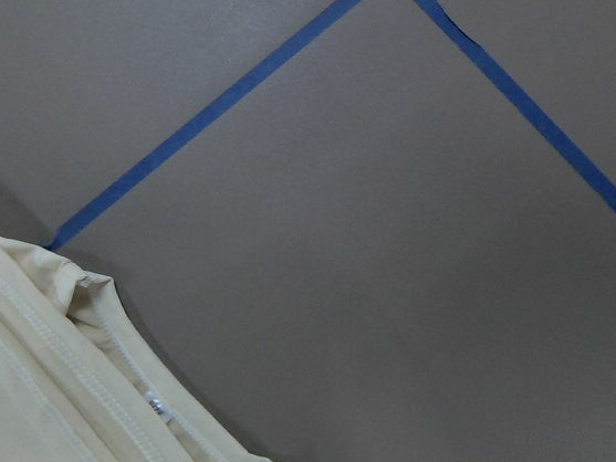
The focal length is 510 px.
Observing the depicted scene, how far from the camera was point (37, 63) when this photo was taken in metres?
0.32

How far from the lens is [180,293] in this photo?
0.960 ft

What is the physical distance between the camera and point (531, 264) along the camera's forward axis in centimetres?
27.9

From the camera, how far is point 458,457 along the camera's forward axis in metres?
0.27

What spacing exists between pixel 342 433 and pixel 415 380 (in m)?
0.05

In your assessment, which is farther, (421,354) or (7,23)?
(7,23)

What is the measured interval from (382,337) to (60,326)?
17.6 cm

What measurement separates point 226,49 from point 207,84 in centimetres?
2.5

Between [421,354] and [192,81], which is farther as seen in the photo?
[192,81]

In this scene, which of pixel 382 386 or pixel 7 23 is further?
pixel 7 23

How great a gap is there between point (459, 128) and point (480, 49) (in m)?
0.05

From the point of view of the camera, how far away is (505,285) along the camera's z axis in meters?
0.28

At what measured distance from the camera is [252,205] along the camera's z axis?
0.30m

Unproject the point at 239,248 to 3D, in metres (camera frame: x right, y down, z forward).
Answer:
(-0.039, 0.010, 0.294)

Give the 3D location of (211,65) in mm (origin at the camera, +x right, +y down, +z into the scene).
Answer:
(-58, -101, 309)

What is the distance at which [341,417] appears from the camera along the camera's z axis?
277 mm

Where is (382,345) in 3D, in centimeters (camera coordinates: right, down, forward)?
(4.0, 6.3, 28.1)

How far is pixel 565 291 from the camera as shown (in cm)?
27.5

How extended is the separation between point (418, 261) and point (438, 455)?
10.3 cm

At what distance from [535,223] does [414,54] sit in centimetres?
11.9

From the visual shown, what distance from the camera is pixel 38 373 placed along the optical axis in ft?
0.90
